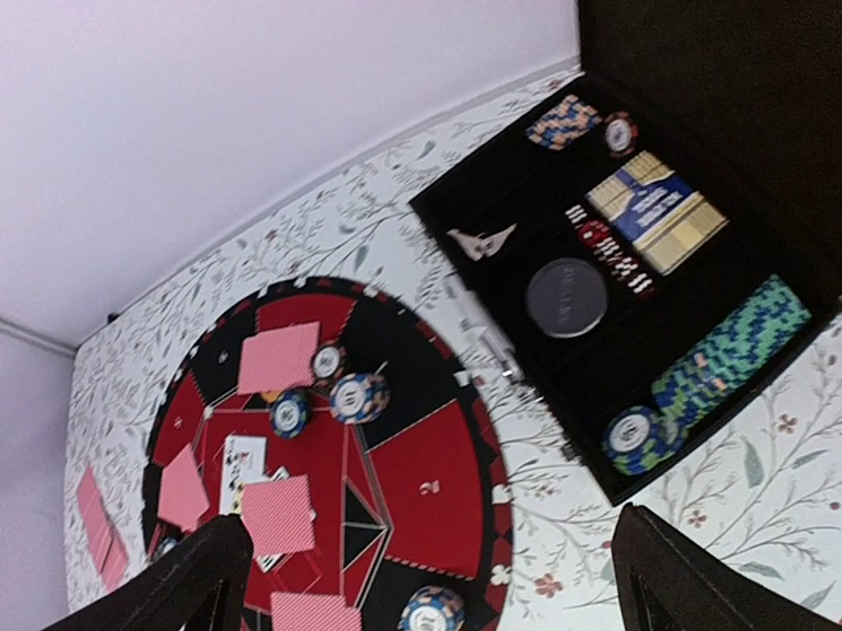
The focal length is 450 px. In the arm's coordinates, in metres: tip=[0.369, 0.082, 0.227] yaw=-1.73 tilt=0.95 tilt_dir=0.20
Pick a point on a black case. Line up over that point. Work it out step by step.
Black case: at (726, 86)
Spot straight below the gripper: (572, 507)
Offset right in the image: about 0.165 m
Offset up in the image: about 0.234 m
Image right, in the arm's axes = (cos(yaw), sin(yaw)) = (cos(-1.73), sin(-1.73)) = (-0.159, -0.987)
Image up, in the arm's axes = (-sin(yaw), cos(yaw)) = (0.987, -0.159)
Move = offset right * image right + offset up * image up = 0.165 * (-0.159, -0.987) + 0.234 * (0.987, -0.159) = (0.205, -0.200) m
Goal = tip + move = (0.369, 0.082) + (0.205, -0.200) = (0.574, -0.118) m
Distance to move = sqrt(0.205^2 + (-0.200)^2) = 0.286 m
Lined up before the move (within 0.02 m)? 0.286 >= 0.02, so no
